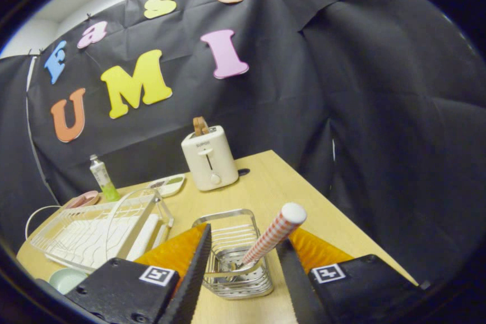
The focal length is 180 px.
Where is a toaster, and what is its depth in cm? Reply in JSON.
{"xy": [206, 148], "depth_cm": 44.7}
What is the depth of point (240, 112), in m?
0.793
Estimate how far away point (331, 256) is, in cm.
8.1
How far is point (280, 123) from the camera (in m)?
0.819
